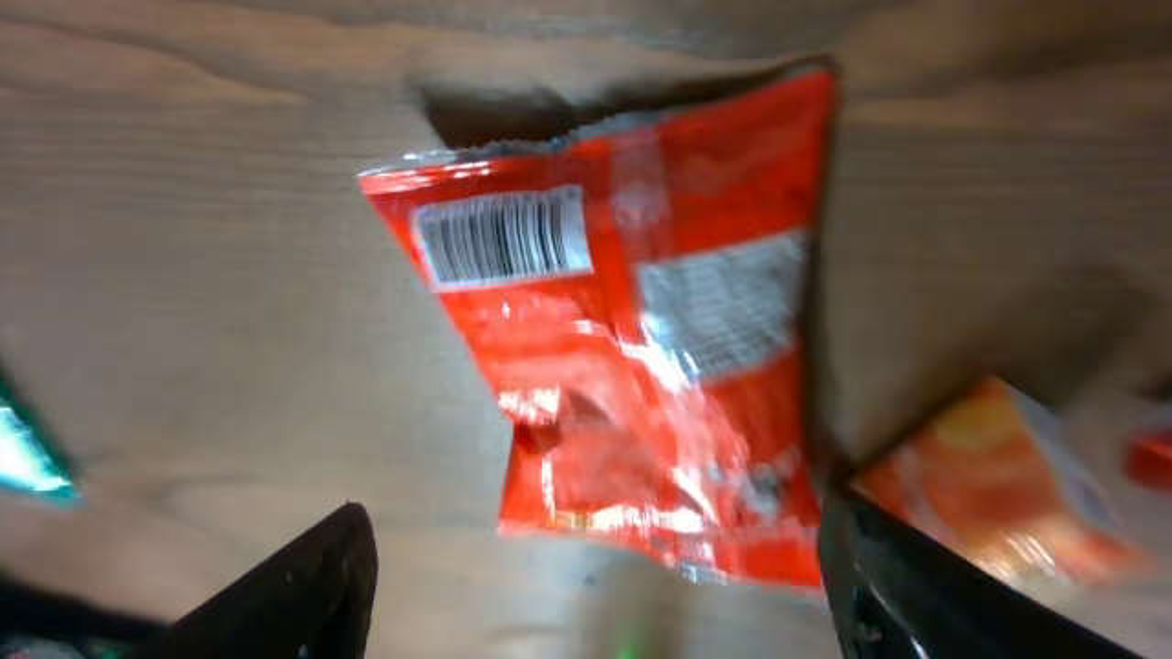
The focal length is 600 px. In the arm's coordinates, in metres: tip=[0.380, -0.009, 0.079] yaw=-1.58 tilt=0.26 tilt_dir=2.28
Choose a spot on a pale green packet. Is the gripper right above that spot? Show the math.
Pale green packet: pixel (33, 473)
Spot straight below the gripper: (628, 339)
Error right in the picture ≈ -0.315 m
Error up in the picture ≈ -0.157 m
Picture right, in the arm's axes = (cos(yaw), sin(yaw)) = (cos(-1.58), sin(-1.58)) = (-0.009, -1.000)
Picture up, in the arm's axes = (-sin(yaw), cos(yaw)) = (1.000, -0.009)
Move = error right × picture right + error up × picture up = -0.315 × (-0.009, -1.000) + (-0.157) × (1.000, -0.009) = (-0.154, 0.316) m
New position = tip + move = (0.380, -0.009) + (-0.154, 0.316) = (0.226, 0.307) m
Length of the move = √((-0.154)² + 0.316²) = 0.352 m
Lined up (within 0.02 m)? 0.352 ≥ 0.02, so no
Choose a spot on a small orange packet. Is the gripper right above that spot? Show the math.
Small orange packet: pixel (982, 482)
Spot straight below the gripper: (628, 339)
Error right in the picture ≈ 0.092 m
Error up in the picture ≈ -0.035 m
Picture right, in the arm's axes = (cos(yaw), sin(yaw)) = (cos(-1.58), sin(-1.58)) = (-0.009, -1.000)
Picture up, in the arm's axes = (-sin(yaw), cos(yaw)) = (1.000, -0.009)
Move = error right × picture right + error up × picture up = 0.092 × (-0.009, -1.000) + (-0.035) × (1.000, -0.009) = (-0.036, -0.092) m
New position = tip + move = (0.380, -0.009) + (-0.036, -0.092) = (0.344, -0.101) m
Length of the move = √((-0.036)² + (-0.092)²) = 0.099 m
Lined up (within 0.02 m)? 0.099 ≥ 0.02, so no
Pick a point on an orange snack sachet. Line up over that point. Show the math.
Orange snack sachet: pixel (608, 240)
Spot straight below the gripper: (628, 339)
Error right in the picture ≈ -0.006 m
Error up in the picture ≈ 0.024 m
Picture right, in the arm's axes = (cos(yaw), sin(yaw)) = (cos(-1.58), sin(-1.58)) = (-0.009, -1.000)
Picture up, in the arm's axes = (-sin(yaw), cos(yaw)) = (1.000, -0.009)
Move = error right × picture right + error up × picture up = -0.006 × (-0.009, -1.000) + 0.024 × (1.000, -0.009) = (0.024, 0.006) m
New position = tip + move = (0.380, -0.009) + (0.024, 0.006) = (0.404, -0.003) m
Length of the move = √(0.024² + 0.006²) = 0.025 m
Lined up already (within 0.02 m)? 0.025 ≥ 0.02, so no
